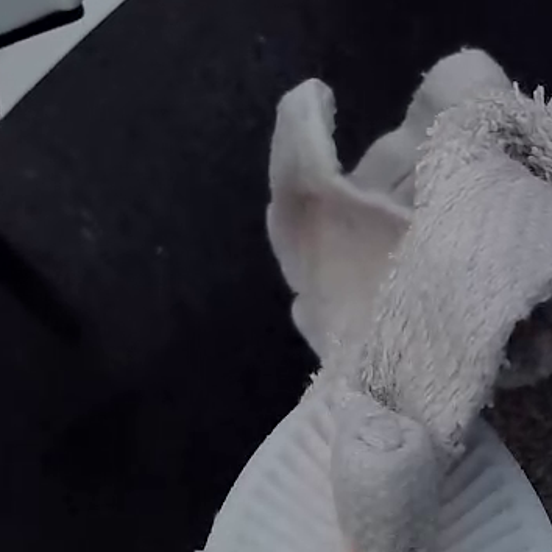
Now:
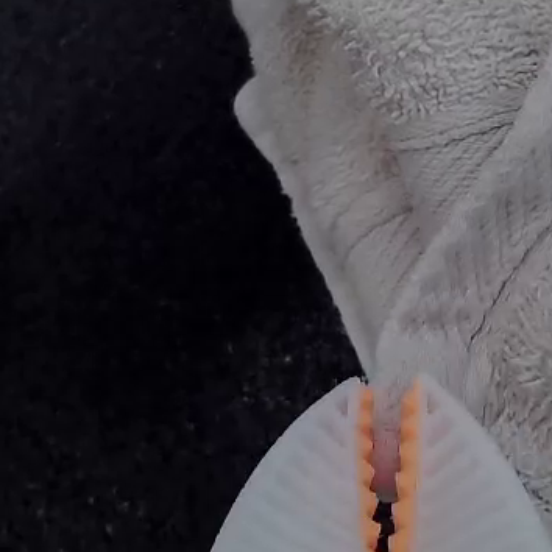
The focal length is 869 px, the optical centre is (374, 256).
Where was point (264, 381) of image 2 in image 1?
hidden
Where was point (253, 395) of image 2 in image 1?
hidden
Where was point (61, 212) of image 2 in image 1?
[164, 392]
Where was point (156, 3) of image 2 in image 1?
[232, 220]
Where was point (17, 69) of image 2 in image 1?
[123, 271]
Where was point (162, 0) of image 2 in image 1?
[236, 217]
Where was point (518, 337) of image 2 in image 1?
hidden
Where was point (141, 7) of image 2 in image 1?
[220, 222]
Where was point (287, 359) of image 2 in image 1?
hidden
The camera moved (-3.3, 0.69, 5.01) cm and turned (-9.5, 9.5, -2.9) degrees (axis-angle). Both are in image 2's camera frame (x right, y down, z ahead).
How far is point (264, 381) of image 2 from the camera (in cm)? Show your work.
Match in image 1: hidden, so can't triangulate
Depth by eye ≈ 17.4 cm
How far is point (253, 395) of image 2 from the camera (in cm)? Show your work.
Match in image 1: hidden, so can't triangulate
Depth by eye ≈ 17.4 cm
